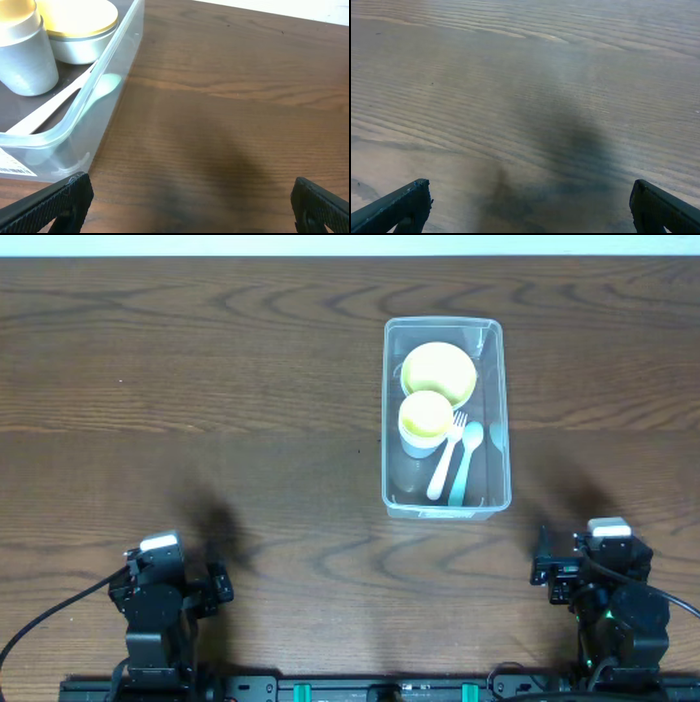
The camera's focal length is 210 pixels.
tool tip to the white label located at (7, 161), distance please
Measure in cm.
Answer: 17.0 cm.
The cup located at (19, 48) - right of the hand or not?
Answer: No.
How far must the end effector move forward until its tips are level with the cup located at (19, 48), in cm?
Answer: 15.0 cm.
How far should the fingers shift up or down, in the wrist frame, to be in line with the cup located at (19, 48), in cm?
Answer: 4.5 cm up.
